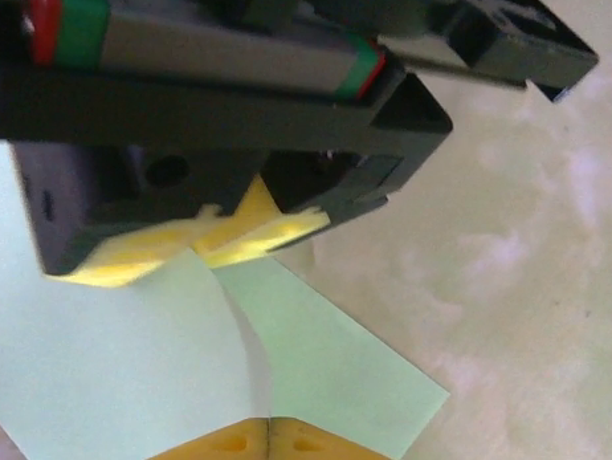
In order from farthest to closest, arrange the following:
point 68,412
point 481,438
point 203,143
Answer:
1. point 68,412
2. point 481,438
3. point 203,143

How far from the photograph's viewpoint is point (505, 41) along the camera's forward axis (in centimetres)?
7.8

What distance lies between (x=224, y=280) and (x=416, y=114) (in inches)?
3.80

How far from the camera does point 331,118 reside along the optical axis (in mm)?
69

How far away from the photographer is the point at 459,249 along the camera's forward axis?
0.507 ft

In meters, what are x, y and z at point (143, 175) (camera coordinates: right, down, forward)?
(-0.023, -0.008, 0.071)

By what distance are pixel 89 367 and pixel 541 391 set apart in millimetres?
136

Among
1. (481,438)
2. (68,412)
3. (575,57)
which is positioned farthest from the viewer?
(68,412)

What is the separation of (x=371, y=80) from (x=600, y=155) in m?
0.11

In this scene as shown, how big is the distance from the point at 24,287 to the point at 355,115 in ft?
0.51

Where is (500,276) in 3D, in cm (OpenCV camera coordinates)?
(5.4, 1.3, 15.1)

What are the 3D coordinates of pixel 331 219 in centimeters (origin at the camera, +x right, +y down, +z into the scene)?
(0.5, -0.2, 10.9)

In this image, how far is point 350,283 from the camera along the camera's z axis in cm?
15.8

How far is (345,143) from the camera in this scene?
0.08 meters

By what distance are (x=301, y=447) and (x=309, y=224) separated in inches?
1.84

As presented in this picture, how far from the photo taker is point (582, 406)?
138 millimetres

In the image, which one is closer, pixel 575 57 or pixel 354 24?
pixel 354 24

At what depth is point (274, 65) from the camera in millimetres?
59

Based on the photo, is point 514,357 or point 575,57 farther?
point 514,357

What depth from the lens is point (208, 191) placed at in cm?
7.9

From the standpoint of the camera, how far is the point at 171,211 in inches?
3.06

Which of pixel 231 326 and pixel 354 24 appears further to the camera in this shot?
pixel 231 326

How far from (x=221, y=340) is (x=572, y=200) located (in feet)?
0.36
